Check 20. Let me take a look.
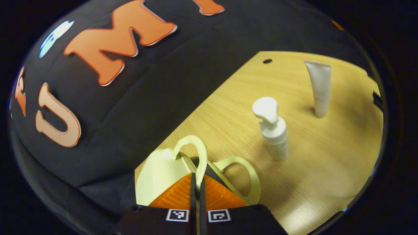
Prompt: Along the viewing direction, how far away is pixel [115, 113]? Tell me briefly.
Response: I'd say 44.3 centimeters.

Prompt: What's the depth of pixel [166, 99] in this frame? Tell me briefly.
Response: Roughly 54.9 centimeters.

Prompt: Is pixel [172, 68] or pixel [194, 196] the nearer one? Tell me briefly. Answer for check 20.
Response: It looks like pixel [194, 196] is nearer.

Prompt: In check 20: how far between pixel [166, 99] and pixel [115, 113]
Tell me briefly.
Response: It comes to 25.0 centimeters.

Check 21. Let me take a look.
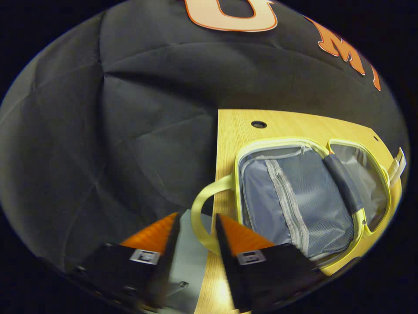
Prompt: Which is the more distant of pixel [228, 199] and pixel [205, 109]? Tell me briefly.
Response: Probably pixel [205, 109].

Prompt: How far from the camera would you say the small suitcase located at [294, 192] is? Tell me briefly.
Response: 17.8 centimeters, roughly.

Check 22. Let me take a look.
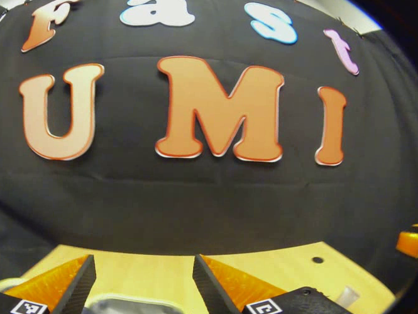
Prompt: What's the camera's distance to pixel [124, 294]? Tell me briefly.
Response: It's roughly 36.9 centimeters from the lens.

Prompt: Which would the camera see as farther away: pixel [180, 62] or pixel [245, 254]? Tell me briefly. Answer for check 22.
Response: Pixel [245, 254] is deeper.

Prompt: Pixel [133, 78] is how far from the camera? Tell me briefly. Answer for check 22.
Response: Pixel [133, 78] sits about 50.0 centimeters away.

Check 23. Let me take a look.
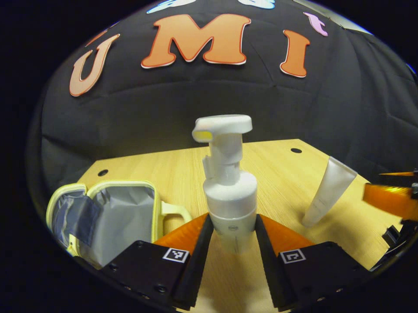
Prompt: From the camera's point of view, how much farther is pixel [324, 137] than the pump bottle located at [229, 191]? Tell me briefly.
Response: 58.2 centimeters more distance.

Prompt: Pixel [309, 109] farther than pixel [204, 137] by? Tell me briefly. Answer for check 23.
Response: By about 48.4 centimeters.

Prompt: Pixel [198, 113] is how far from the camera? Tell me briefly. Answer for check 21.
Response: 49.8 centimeters, roughly.

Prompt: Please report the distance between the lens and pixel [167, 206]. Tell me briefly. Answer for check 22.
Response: Close to 60.0 centimeters.

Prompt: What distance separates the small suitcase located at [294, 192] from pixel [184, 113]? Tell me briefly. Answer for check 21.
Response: Straight line: 44.6 centimeters.

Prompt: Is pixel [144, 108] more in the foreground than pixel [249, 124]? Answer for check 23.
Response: no

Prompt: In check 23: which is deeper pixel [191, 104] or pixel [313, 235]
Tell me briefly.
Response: Pixel [191, 104] is the farther one.

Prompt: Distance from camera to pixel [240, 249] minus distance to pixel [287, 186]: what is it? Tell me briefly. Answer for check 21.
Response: Roughly -11.5 centimeters.

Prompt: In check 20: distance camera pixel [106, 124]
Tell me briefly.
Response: Around 43.2 centimeters.

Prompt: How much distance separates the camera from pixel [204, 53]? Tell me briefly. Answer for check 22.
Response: The depth is 53.4 centimeters.

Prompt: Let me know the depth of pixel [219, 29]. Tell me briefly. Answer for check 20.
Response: It's roughly 55.1 centimeters from the lens.

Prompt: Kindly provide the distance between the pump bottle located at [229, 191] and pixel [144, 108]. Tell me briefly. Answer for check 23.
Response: It comes to 54.1 centimeters.

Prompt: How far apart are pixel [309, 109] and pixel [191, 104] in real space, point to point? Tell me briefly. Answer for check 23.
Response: Estimated: 61.9 centimeters.

